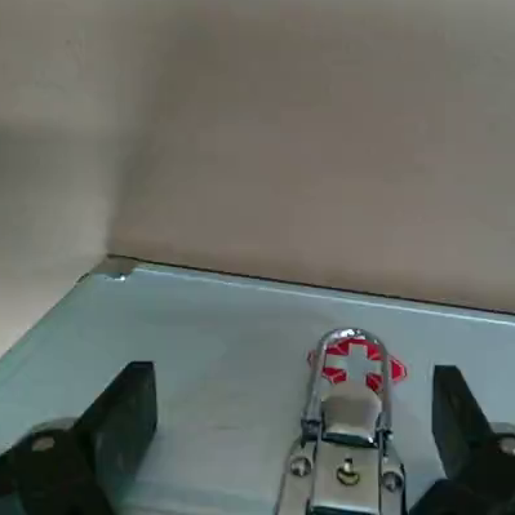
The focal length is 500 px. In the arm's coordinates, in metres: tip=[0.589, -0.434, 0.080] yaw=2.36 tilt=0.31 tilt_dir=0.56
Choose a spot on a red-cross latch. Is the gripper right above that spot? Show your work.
Red-cross latch: at (349, 381)
Going straight down, the gripper lands at: (320, 252)
Gap right in the image ≈ 0.016 m
Gap up in the image ≈ -0.008 m
Image right, in the arm's axes = (cos(yaw), sin(yaw)) = (cos(2.36), sin(2.36)) = (-0.710, 0.704)
Image up, in the arm's axes = (-sin(yaw), cos(yaw)) = (-0.704, -0.710)
Move = gap right × image right + gap up × image up = 0.016 × (-0.710, 0.704) + (-0.008) × (-0.704, -0.710) = (-0.006, 0.017) m
Target = tip + move = (0.589, -0.434) + (-0.006, 0.017) = (0.583, -0.417) m
Distance to move = √((-0.006)² + 0.017²) = 0.018 m
Lined up (within 0.02 m)? 0.018 < 0.02, so yes
